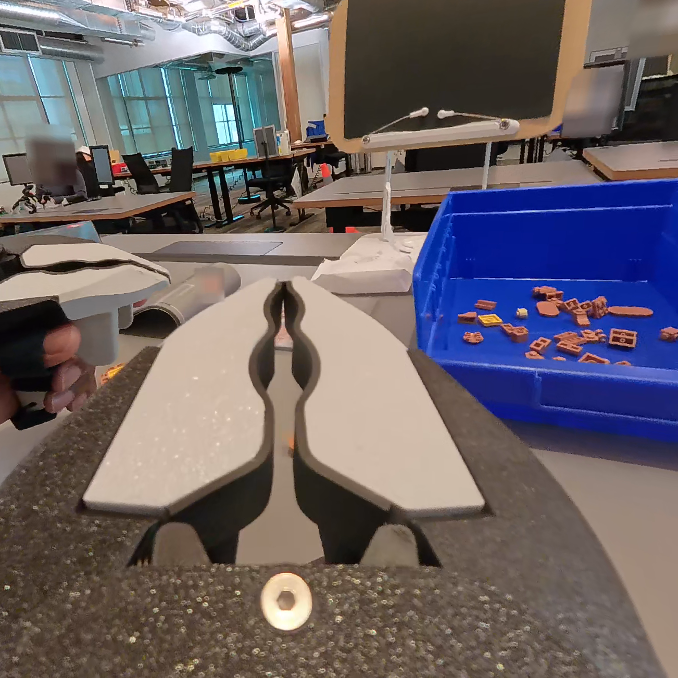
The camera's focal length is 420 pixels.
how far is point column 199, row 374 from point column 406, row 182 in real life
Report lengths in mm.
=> Estimated: 2189 millimetres.
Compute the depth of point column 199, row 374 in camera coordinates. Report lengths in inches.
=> Point column 199, row 374 sits about 3.4 inches away.
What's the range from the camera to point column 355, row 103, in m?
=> The camera is 0.640 metres from point column 355, row 103.
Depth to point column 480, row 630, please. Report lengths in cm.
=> The camera is 5.3 centimetres from point column 480, row 630.
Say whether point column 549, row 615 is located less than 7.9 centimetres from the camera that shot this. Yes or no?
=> Yes.
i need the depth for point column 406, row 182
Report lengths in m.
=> Approximately 2.094 metres.
